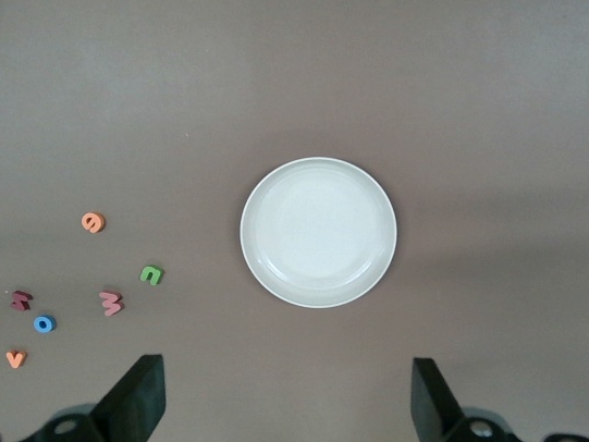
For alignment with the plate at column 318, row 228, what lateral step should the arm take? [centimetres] I'd say 1.3 centimetres to the right.
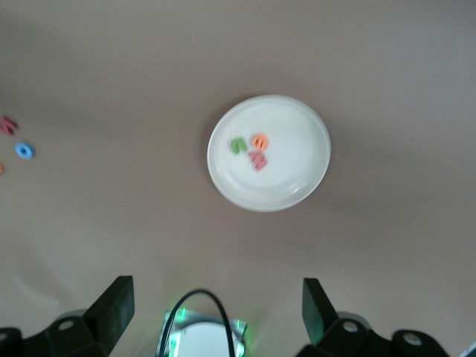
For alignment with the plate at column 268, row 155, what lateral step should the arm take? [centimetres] I'd say 6.3 centimetres to the right.
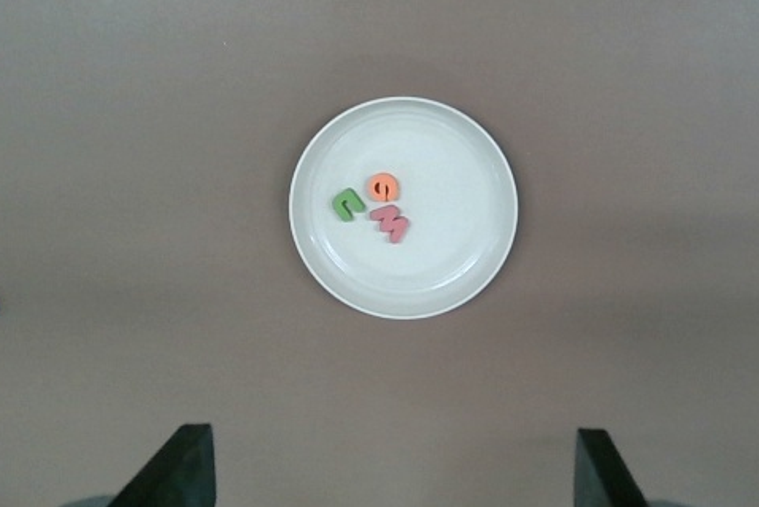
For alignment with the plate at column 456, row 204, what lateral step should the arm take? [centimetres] I'd say 2.9 centimetres to the right.
